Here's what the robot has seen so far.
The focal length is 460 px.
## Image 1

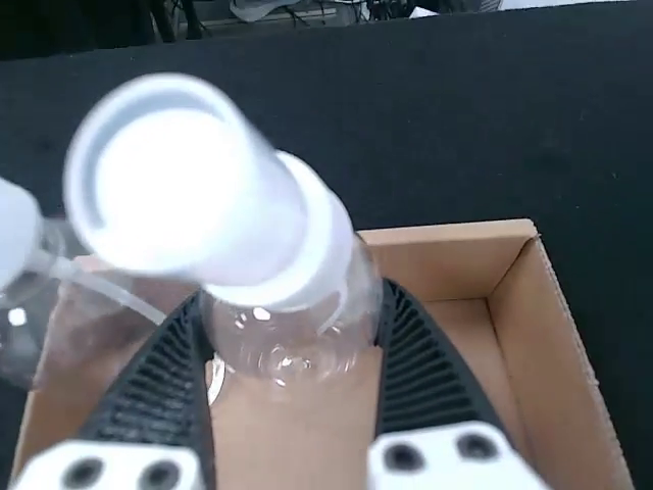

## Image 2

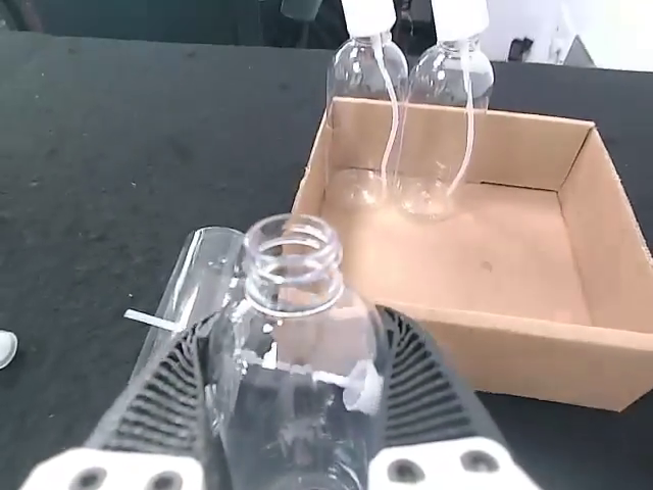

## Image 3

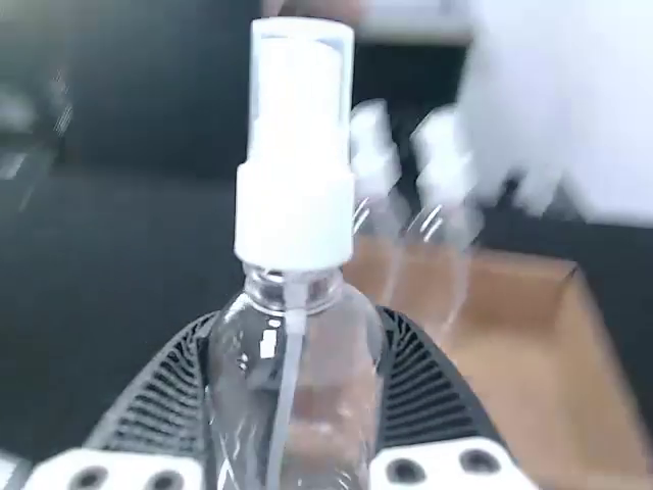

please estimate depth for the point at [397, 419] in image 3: 89mm.
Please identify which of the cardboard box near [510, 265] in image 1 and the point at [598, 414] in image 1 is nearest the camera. The point at [598, 414] in image 1.
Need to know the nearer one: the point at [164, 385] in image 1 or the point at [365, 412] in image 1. The point at [164, 385] in image 1.
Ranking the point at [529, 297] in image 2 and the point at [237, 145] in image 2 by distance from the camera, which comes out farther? The point at [237, 145] in image 2.
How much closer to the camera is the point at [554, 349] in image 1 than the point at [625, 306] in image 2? 66mm.
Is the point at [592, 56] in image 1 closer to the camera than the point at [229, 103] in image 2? Yes.
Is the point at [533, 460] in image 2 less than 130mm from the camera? No.
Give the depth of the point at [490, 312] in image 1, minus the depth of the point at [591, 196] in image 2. -70mm.
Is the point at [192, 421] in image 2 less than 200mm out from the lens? Yes.
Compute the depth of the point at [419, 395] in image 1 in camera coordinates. 91mm.
